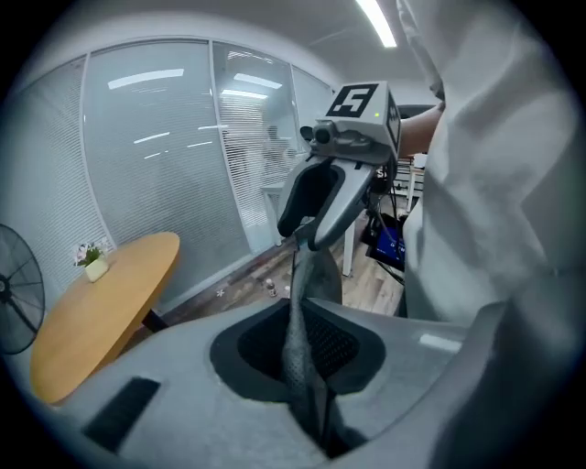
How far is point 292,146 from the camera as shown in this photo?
5.277 ft

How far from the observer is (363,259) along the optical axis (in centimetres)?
129.7

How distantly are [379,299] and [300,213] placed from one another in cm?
111.5

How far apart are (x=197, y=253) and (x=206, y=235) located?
0.180 metres

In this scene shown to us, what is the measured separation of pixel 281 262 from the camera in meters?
1.460

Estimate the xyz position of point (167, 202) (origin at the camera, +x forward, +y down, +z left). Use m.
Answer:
(0.820, -0.214, 0.948)

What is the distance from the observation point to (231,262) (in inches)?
53.94

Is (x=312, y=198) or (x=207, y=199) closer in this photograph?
(x=312, y=198)

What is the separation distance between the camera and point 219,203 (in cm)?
114.4

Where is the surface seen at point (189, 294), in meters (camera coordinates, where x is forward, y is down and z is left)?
(1.087, 0.618, 1.005)

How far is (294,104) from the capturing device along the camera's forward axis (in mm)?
1433

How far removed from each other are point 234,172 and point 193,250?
79.9 centimetres

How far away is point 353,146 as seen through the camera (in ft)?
0.401

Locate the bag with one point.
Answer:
(301, 339)

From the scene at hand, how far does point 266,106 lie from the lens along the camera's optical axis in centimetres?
118.7

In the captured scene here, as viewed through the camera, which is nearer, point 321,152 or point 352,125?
point 352,125

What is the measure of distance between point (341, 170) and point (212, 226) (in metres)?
1.278

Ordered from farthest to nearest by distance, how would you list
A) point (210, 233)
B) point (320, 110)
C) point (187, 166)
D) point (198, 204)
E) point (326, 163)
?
1. point (320, 110)
2. point (210, 233)
3. point (198, 204)
4. point (187, 166)
5. point (326, 163)
